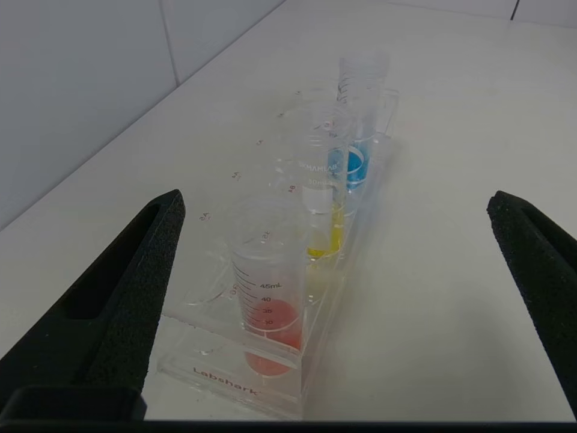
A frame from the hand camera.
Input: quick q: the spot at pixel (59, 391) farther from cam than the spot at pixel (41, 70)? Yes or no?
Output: no
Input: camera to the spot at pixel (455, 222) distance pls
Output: 31.0 cm
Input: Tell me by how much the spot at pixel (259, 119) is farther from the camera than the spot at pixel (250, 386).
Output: 20.7 cm
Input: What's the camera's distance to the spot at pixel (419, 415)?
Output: 21.0 cm
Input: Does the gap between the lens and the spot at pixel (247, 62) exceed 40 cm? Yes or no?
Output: yes
